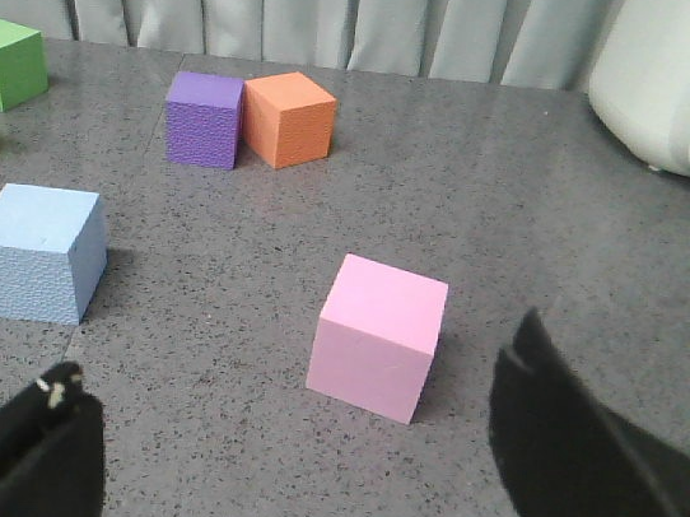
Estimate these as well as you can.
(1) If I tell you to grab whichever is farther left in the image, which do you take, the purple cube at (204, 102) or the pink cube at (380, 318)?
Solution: The purple cube.
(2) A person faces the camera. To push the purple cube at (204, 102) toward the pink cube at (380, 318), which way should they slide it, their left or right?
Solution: Left.
